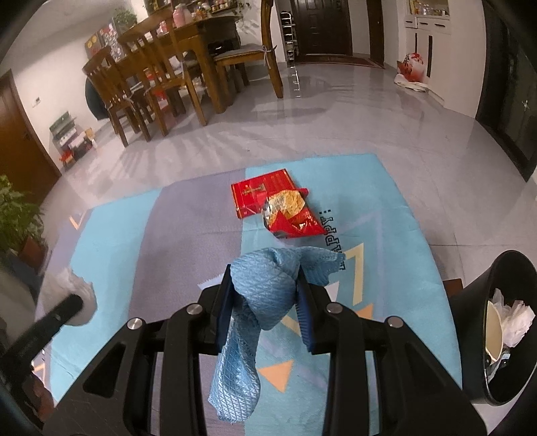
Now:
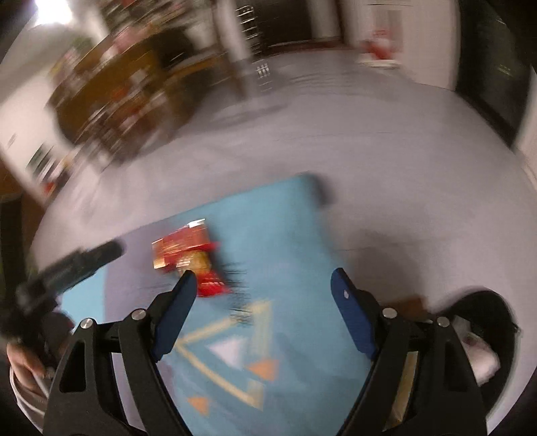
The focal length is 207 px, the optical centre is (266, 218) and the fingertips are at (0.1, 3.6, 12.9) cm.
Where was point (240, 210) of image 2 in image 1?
[319, 170]
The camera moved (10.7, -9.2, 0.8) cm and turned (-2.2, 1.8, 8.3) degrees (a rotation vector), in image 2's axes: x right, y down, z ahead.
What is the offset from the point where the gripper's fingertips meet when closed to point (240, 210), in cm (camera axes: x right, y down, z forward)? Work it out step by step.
Same point in image 1: (319, 170)
Lens distortion: small
Without the rotation = (319, 170) rotated by (2.2, -1.8, -8.3) degrees = (305, 155)
Disparity in x = 305 - 240 = 65 px
Pixels from centre = 305 - 266 = 39 px
Depth = (focal length * move right - pixels from centre * move ahead) / disparity = (207 * 10.7 - 39 * 0.8) / 65 = (2214.9 - 31.2) / 65 = 2183.7 / 65 = 33.6 cm
Right of the camera = (x - centre x) * depth / focal length = (240 - 266) * 33.6 / 207 = -4.2 cm
Down from the camera = (y - centre y) * depth / focal length = (210 - 218) * 33.6 / 207 = -1.3 cm
Offset = (right, down, depth) - fingertips = (-4.2, -1.3, 33.6) - (0.1, 3.6, 12.9) = (-4.3, -4.9, 20.7) cm
Between the fingers? no
